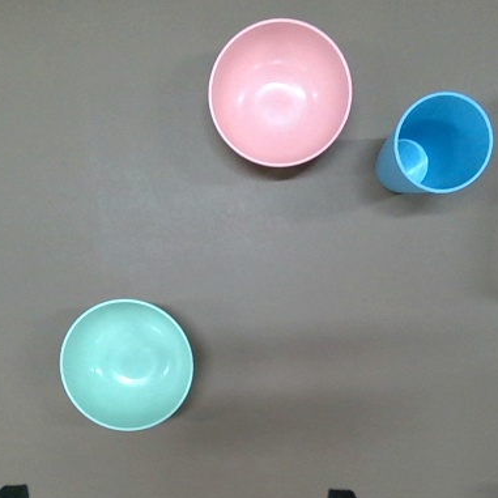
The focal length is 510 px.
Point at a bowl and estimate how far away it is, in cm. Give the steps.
Pixel: (281, 81)
Edge pixels: (208, 92), (352, 92)
Apparent size = 352 - 208 = 144 px
Physical size ≈ 13.7 cm
Depth = focal length * physical size / apparent size = 510 * 13.7 / 144 = 48.5 cm
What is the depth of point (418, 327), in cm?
54.9
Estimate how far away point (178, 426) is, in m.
0.570
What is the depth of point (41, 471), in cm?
57.9
